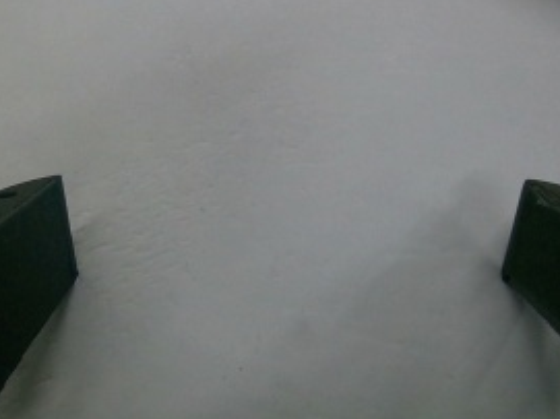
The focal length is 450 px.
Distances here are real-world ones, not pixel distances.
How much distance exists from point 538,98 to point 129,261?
0.375ft

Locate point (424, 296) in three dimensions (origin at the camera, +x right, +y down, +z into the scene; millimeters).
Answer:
(31, 19, 98)

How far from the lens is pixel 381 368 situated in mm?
92

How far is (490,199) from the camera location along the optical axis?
0.360 feet

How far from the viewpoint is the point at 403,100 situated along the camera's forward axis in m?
0.12

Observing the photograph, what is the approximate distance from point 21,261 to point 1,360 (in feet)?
0.05

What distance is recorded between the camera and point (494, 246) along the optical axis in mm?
105

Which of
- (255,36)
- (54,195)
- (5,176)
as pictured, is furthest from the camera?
(255,36)

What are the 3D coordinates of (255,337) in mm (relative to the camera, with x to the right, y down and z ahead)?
(-5, 26, 93)

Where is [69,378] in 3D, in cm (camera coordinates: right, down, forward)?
(-4.2, 3.4, 8.7)

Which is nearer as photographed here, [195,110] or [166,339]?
[166,339]

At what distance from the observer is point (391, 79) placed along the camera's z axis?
0.403 ft

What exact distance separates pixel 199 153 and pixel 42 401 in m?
0.06

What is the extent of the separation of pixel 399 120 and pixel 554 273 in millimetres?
55

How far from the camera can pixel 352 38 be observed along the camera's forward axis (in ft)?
0.42

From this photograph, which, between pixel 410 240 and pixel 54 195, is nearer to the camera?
pixel 54 195

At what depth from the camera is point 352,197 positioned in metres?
0.11

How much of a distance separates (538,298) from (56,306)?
0.294ft

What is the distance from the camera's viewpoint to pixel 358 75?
4.82 inches

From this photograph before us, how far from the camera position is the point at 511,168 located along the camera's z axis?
4.49 inches

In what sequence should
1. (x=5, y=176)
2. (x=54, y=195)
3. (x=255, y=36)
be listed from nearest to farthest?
(x=54, y=195), (x=5, y=176), (x=255, y=36)

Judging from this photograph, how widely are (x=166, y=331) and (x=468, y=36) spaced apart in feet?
0.38

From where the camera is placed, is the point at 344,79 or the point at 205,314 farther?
the point at 344,79
